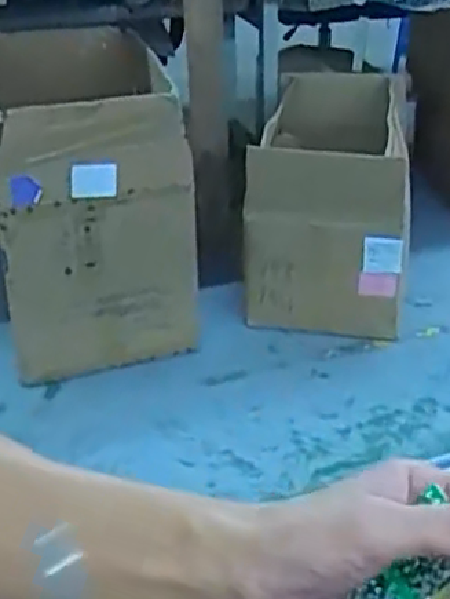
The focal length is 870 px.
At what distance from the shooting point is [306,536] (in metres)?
0.364

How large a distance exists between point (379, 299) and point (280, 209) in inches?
10.59

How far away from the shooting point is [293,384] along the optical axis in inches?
68.24

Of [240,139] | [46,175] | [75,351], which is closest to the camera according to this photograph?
[46,175]

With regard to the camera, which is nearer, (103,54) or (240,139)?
(103,54)

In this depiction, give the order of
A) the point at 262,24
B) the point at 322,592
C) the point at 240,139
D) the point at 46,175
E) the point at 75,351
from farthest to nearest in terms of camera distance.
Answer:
the point at 240,139 → the point at 262,24 → the point at 75,351 → the point at 46,175 → the point at 322,592

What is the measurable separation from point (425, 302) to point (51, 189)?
813mm

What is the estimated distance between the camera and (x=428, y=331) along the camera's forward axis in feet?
5.884

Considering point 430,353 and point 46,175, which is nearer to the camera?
point 46,175

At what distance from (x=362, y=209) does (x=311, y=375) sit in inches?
13.45

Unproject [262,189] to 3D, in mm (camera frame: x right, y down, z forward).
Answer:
(72, -213, 1675)

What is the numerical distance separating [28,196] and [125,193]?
0.549ft

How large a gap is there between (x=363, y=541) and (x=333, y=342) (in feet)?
4.762

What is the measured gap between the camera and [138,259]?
1598 mm

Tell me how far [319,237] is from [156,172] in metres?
0.349

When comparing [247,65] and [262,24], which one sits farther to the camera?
[247,65]

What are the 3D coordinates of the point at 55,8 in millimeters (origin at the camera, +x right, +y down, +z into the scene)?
(-433, -740, 2191)

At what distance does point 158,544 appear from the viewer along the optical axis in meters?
0.389

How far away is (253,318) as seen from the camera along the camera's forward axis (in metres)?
1.823

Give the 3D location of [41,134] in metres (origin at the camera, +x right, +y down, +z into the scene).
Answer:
(-0.309, -0.280, 1.477)

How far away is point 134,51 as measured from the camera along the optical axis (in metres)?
1.841

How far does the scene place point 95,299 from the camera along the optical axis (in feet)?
5.390

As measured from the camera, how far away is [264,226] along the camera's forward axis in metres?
1.721
